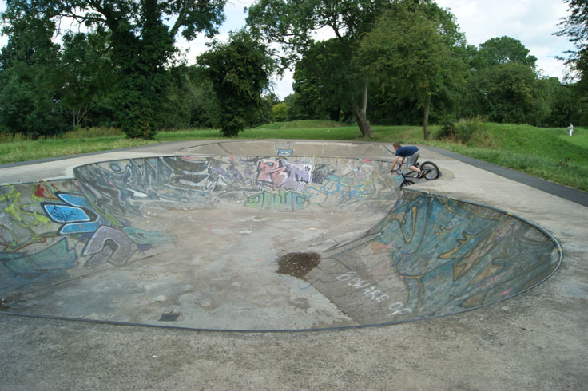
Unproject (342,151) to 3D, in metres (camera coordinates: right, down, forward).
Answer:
(2.91, -2.67, 23.31)

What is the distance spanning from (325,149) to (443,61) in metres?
8.95

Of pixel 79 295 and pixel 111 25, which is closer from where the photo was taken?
pixel 79 295

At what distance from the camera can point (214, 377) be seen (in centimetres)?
258

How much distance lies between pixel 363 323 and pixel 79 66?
2749cm

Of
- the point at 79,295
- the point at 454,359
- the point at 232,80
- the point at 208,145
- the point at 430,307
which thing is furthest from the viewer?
the point at 232,80

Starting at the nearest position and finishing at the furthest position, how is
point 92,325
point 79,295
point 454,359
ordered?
point 454,359 < point 92,325 < point 79,295

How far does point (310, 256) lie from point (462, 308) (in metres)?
4.90

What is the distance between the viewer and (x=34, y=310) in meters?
5.87

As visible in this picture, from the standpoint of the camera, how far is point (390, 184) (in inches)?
542

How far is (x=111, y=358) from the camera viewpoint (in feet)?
9.43

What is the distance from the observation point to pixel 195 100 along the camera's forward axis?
56.9 meters

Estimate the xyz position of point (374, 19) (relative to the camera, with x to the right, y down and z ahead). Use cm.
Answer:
(582, -1278, 2811)

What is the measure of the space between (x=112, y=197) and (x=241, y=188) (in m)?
5.01

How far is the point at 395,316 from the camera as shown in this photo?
210 inches

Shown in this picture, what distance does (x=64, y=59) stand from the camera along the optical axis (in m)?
24.5

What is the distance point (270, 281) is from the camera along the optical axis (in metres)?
7.46

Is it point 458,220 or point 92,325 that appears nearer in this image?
point 92,325

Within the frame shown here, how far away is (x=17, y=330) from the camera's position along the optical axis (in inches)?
134

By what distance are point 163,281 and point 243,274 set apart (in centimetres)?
152

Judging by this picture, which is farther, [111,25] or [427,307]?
[111,25]

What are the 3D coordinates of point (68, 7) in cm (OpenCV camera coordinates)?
(-1383, -1153, 2375)

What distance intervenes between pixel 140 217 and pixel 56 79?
63.0 ft
